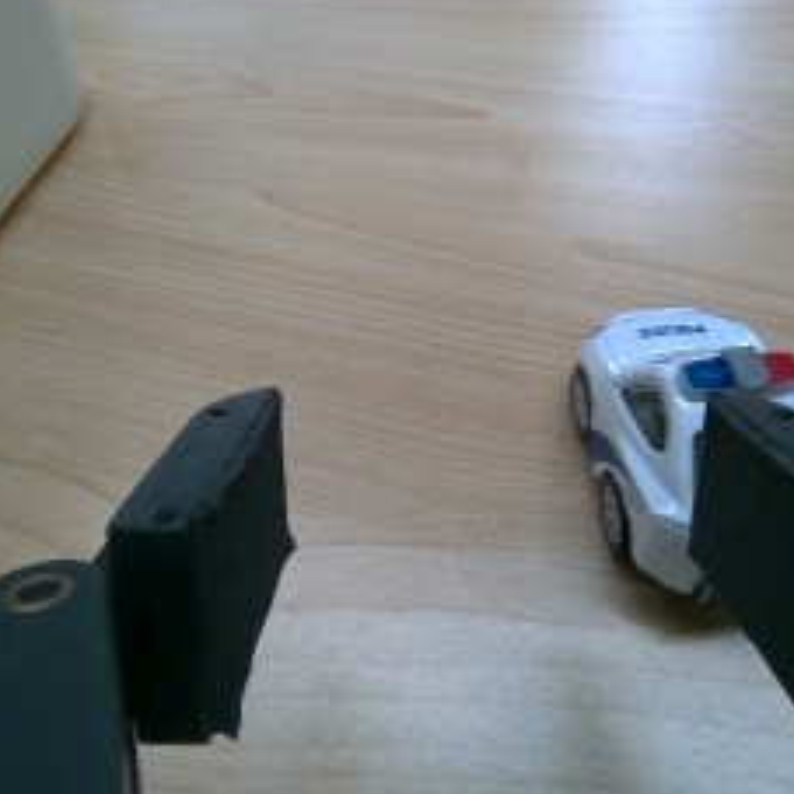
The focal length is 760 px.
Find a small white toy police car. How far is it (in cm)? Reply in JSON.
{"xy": [631, 376], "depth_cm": 14.5}
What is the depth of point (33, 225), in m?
0.21
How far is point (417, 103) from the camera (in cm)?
24.4
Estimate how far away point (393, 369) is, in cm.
18.1
